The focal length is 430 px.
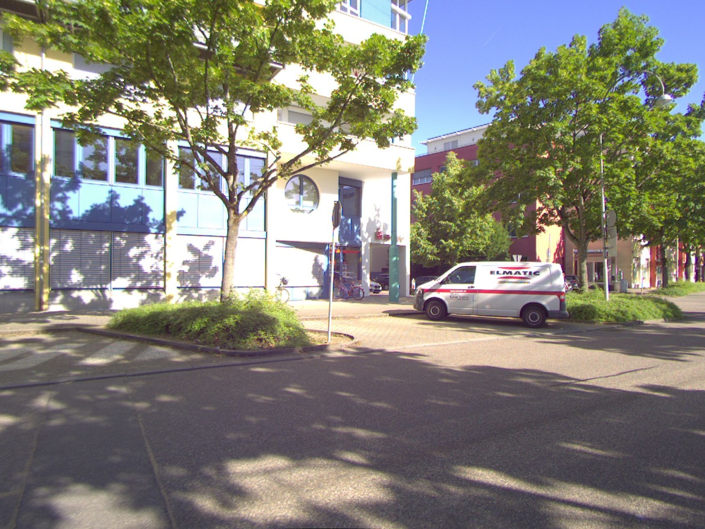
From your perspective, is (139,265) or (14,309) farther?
(139,265)

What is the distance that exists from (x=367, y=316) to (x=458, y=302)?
3006 millimetres

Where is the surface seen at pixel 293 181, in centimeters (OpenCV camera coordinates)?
(-293, -389, 2117)

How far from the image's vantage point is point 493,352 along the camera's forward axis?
28.3ft

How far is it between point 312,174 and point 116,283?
1018 cm

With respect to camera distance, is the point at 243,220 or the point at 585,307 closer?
the point at 585,307

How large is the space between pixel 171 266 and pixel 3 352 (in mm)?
8511

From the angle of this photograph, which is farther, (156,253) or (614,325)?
(156,253)

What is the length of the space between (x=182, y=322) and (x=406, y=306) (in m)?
9.74

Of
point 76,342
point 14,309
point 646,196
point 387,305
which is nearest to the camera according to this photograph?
point 76,342

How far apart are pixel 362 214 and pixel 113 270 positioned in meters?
13.7

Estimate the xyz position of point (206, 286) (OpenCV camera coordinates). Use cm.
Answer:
(-575, 82, 1680)

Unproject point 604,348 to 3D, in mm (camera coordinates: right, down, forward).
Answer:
(5204, 1679, 9256)

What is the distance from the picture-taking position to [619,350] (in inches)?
360

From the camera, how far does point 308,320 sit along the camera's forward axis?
12.9m

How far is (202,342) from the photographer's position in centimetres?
863

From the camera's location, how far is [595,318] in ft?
48.8

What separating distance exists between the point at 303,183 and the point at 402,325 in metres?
11.5

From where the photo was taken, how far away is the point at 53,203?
14.0 metres

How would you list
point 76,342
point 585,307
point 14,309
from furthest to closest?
point 585,307 → point 14,309 → point 76,342

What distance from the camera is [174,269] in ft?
52.9

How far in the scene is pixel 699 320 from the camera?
14730 millimetres

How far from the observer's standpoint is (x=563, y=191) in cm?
1976
